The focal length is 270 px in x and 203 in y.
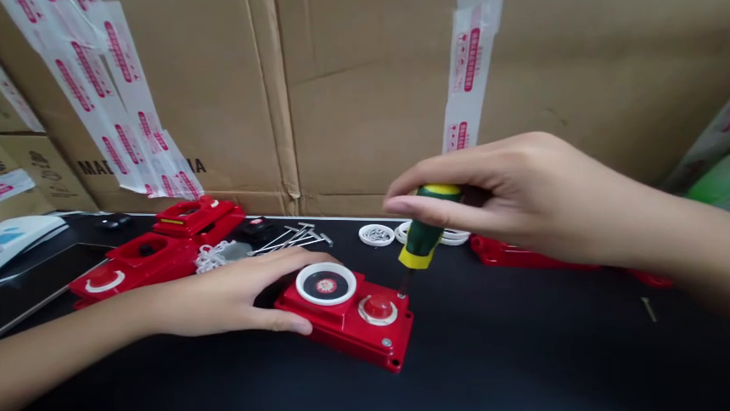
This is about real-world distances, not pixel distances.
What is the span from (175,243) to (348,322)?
232mm

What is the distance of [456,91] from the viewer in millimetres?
358

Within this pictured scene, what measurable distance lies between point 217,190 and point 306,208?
0.532ft

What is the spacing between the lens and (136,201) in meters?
0.427

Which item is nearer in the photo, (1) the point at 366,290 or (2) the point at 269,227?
(1) the point at 366,290

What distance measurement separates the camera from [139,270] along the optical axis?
0.252 metres

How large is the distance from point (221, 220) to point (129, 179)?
0.642ft

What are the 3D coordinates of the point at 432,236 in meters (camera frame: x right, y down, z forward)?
(0.044, 0.027, 0.193)

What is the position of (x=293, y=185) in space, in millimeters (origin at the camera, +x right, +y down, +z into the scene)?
(-122, -44, 433)

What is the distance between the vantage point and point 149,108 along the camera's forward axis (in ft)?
1.082

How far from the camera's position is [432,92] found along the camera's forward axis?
14.12 inches

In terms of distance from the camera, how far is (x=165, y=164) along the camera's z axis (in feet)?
1.279

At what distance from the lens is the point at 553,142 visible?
0.497 feet

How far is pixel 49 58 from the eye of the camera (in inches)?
10.78

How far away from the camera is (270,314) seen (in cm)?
21.4

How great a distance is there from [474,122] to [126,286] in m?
0.499

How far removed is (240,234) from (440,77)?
38.4 centimetres

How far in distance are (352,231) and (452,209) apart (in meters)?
0.268

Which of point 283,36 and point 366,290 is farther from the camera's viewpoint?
point 283,36

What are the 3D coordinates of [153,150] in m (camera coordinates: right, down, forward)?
(-0.340, -0.117, 0.373)
